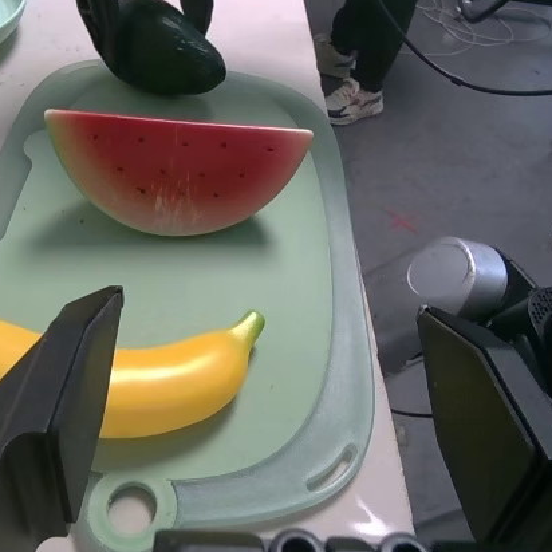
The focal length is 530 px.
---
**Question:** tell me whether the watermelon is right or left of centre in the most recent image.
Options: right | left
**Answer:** left

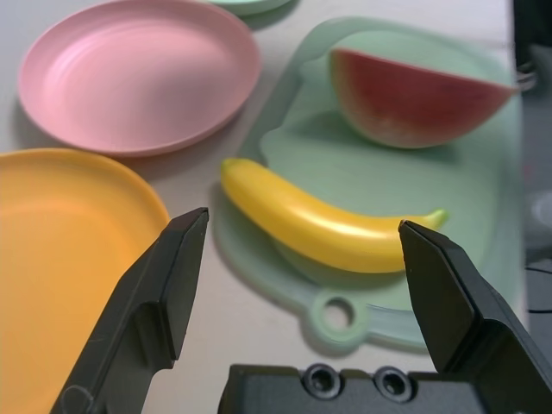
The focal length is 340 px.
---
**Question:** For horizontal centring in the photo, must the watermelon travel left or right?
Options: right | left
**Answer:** left

